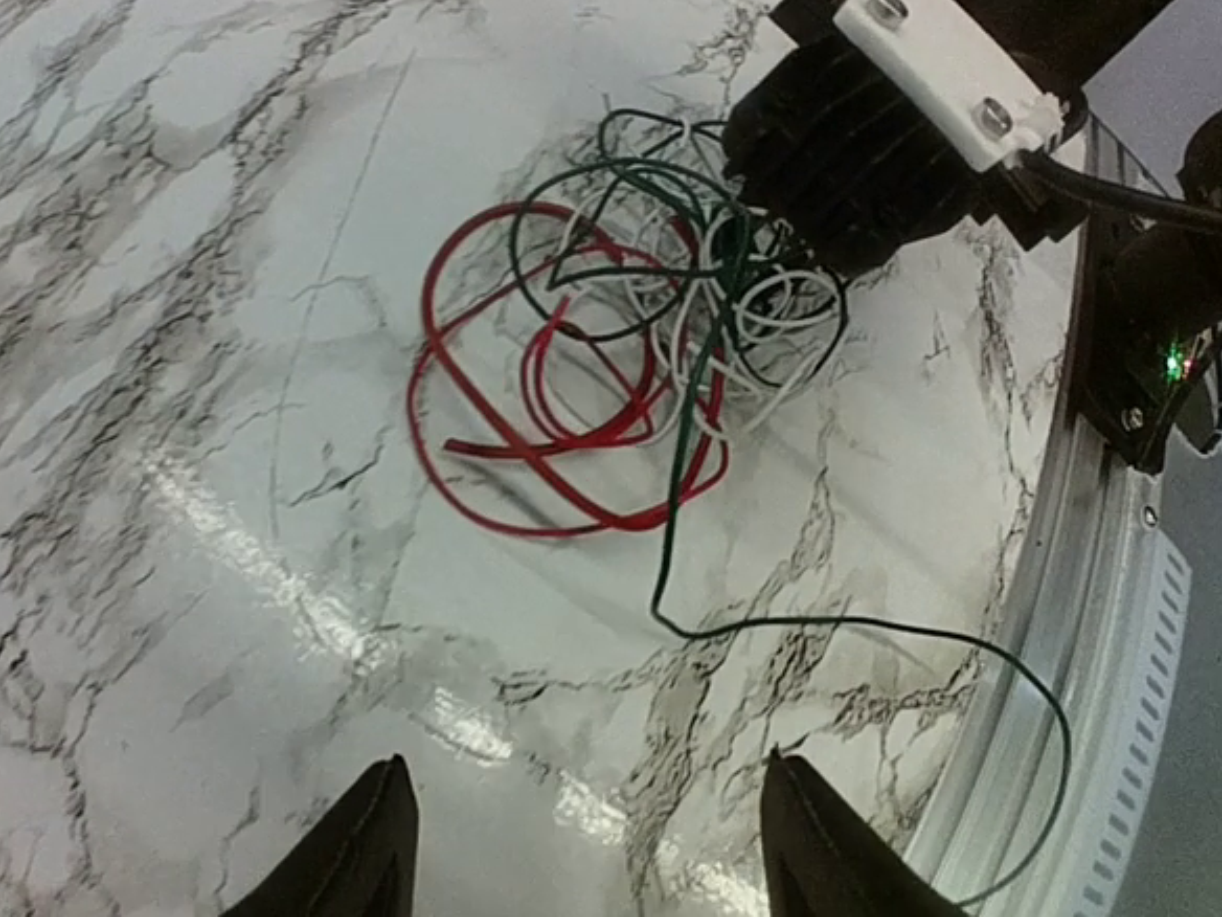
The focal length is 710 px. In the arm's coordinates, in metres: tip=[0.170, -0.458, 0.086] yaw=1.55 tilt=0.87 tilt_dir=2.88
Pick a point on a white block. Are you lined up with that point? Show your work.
White block: at (944, 42)
Spot straight below the gripper: (508, 763)
Gap right in the image ≈ 0.050 m
Gap up in the image ≈ 0.111 m
Image right, in the arm's axes = (cos(yaw), sin(yaw)) = (cos(1.55), sin(1.55)) = (0.021, 1.000)
Image up, in the arm's axes = (-sin(yaw), cos(yaw)) = (-1.000, 0.021)
Move = gap right × image right + gap up × image up = 0.050 × (0.021, 1.000) + 0.111 × (-1.000, 0.021) = (-0.110, 0.052) m
Target = tip + move = (0.170, -0.458) + (-0.110, 0.052) = (0.060, -0.406) m
Distance to move = √((-0.110)² + 0.052²) = 0.122 m
Lined up (within 0.02 m)? 0.122 ≥ 0.02, so no
